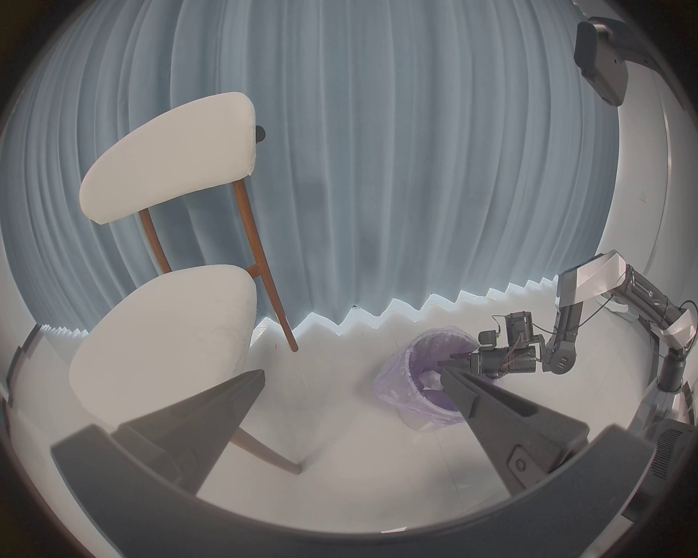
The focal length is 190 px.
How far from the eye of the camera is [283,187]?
20.21 inches

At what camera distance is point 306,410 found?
502 millimetres

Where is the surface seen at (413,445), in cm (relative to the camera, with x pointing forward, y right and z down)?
(40.3, 18.2, 46.8)

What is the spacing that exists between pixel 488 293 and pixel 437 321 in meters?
0.452

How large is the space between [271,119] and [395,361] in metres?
0.711

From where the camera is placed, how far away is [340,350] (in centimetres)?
69.9

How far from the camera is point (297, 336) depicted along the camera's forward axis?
2.467ft

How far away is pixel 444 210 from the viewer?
0.569 meters

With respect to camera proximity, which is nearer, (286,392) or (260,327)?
(286,392)

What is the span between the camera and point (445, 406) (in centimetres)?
33.4

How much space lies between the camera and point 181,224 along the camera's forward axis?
45.8 centimetres

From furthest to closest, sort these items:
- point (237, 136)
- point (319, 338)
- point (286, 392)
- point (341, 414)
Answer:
point (319, 338), point (286, 392), point (341, 414), point (237, 136)

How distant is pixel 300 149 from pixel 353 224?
0.987ft

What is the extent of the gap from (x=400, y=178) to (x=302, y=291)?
55.1 cm

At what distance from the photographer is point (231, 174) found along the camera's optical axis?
0.266 metres

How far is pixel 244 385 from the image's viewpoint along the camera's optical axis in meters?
0.073

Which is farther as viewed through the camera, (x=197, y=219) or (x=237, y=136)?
(x=197, y=219)

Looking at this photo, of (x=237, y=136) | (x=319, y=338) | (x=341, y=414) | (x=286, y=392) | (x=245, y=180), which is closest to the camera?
(x=237, y=136)

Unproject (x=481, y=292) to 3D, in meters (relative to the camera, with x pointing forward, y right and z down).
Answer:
(0.875, 0.702, 0.074)

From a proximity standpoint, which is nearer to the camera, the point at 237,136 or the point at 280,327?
the point at 237,136

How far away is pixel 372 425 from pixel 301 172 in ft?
2.539

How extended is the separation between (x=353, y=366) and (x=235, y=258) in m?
0.569

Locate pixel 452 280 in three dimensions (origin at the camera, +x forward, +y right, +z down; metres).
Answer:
(0.826, 0.490, 0.005)
